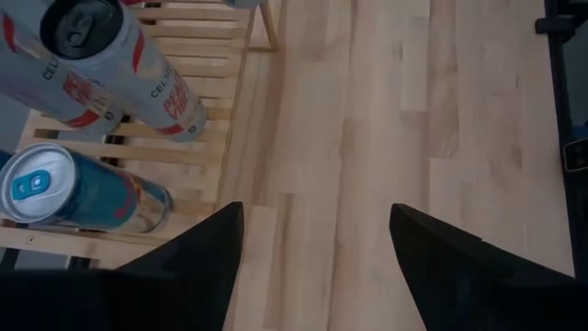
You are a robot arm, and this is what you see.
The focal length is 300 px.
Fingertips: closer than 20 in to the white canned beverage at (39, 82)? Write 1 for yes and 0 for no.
1

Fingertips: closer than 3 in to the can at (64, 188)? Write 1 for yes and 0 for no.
0

